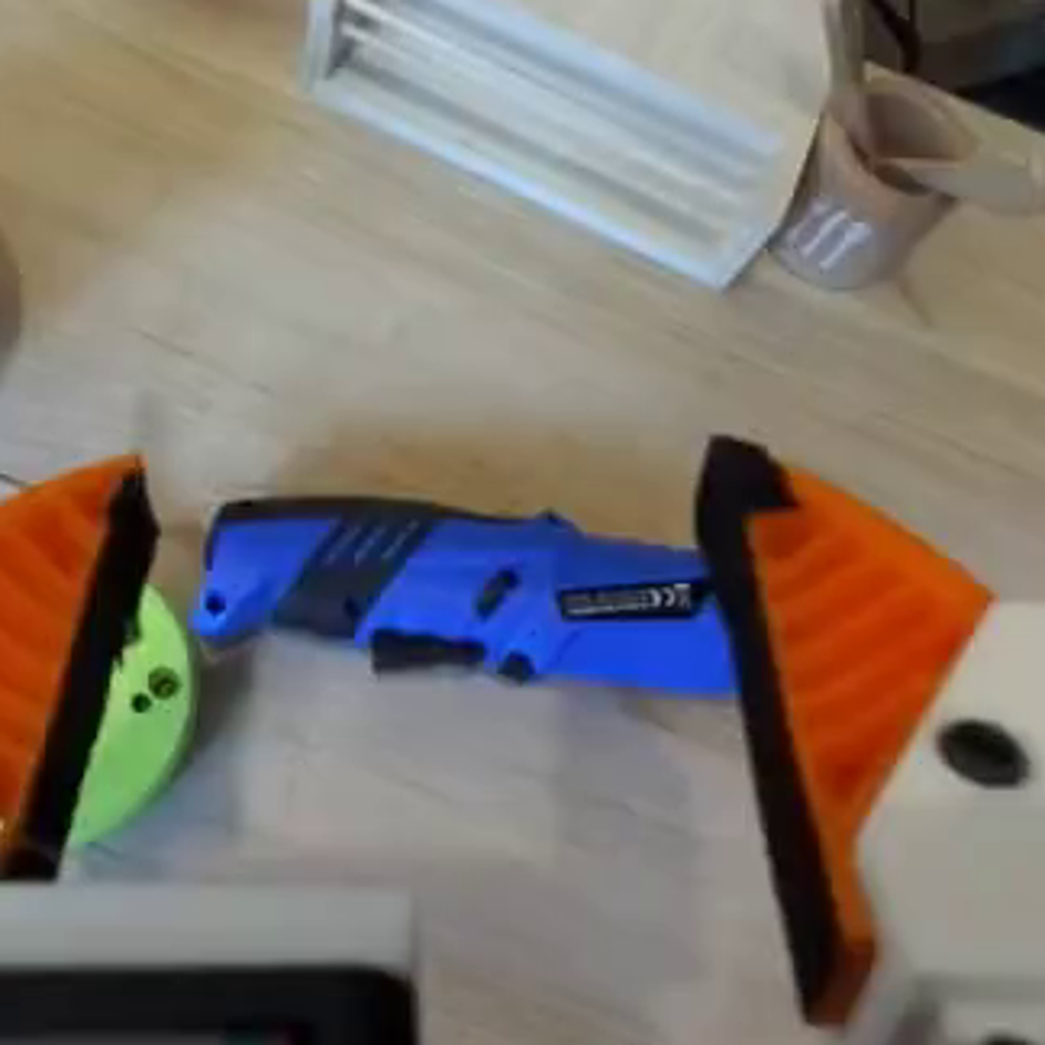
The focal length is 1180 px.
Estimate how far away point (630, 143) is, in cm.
44.8
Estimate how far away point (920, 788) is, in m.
0.113
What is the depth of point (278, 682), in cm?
37.8
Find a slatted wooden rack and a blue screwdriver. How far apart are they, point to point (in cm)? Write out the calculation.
Slatted wooden rack: at (588, 85), depth ≈ 44.5 cm
Blue screwdriver: at (462, 588), depth ≈ 35.9 cm
Gap across the image ≈ 18.8 cm
Depth gap = 44.5 − 35.9 = 8.6 cm
Total distance = √(gap across the image² + depth gap²) = √(18.8² + 8.6²) = 20.7 cm
